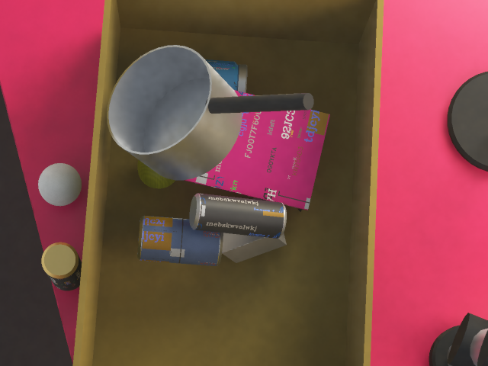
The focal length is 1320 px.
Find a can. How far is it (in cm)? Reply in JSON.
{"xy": [62, 265], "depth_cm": 188.5}
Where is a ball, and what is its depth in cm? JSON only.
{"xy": [59, 184], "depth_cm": 198.2}
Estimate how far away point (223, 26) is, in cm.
206.9
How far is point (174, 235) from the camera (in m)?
1.911
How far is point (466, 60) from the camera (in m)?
2.120
